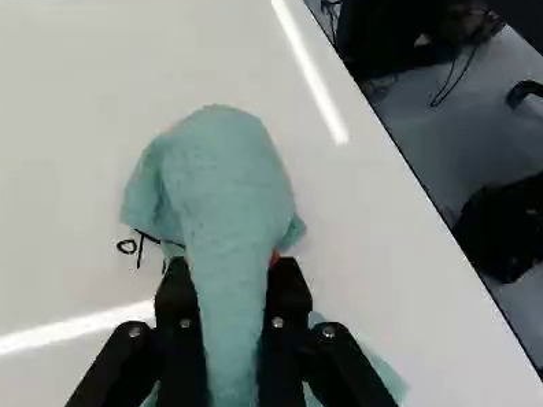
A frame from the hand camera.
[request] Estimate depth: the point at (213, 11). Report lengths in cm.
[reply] 32.0 centimetres
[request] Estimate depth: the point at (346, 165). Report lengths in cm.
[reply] 25.3 centimetres
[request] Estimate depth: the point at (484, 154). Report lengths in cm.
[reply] 122.4 centimetres
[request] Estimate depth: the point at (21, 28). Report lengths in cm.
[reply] 29.6 centimetres
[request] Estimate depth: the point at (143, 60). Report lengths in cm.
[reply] 28.7 centimetres
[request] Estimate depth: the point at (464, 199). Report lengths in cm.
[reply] 114.6 centimetres
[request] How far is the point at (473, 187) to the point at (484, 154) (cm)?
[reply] 14.8 centimetres
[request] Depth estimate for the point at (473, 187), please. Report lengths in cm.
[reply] 116.6 centimetres
